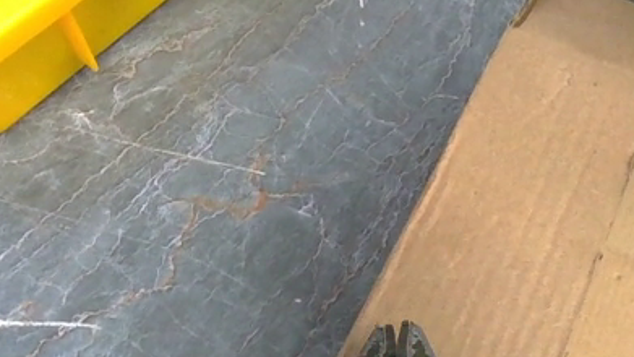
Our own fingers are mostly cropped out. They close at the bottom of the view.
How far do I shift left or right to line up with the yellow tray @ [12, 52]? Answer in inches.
It's 5.1 inches left.
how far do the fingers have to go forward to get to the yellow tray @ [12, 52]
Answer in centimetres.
10.9 centimetres ahead.
